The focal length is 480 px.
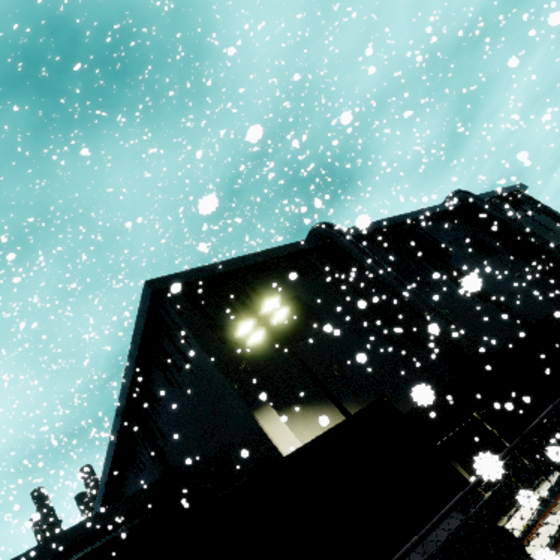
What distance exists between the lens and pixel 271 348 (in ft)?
74.9

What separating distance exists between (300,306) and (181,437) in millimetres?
9291

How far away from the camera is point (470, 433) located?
23307mm

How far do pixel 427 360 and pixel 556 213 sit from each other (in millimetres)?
30447

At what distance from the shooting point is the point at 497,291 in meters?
33.1

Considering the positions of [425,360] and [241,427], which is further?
[425,360]

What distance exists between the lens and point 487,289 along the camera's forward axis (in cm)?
3280

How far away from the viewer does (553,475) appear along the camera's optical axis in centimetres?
2010

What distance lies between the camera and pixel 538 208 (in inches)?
1912

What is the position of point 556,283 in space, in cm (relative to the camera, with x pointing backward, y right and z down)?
(-3782, 1939, 16)

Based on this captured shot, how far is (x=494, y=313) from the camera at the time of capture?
31.9 meters

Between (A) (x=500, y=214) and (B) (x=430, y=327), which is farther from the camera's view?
(A) (x=500, y=214)

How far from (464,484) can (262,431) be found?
960 cm

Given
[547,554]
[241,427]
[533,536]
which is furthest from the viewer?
[241,427]

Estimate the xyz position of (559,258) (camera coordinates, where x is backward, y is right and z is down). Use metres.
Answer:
(-37.62, 19.53, -1.66)

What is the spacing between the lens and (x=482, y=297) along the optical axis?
1283 inches

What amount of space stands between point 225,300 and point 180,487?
10784 millimetres

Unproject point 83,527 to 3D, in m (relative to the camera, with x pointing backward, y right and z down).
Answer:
(-22.28, -9.44, 11.82)

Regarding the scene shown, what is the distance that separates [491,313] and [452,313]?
3.09 meters

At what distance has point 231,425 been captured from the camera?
21.3 meters

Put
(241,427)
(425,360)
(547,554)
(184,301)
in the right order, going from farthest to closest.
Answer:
(425,360), (184,301), (241,427), (547,554)

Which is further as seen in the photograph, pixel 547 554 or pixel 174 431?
pixel 174 431

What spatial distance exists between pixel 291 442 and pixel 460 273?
19660mm
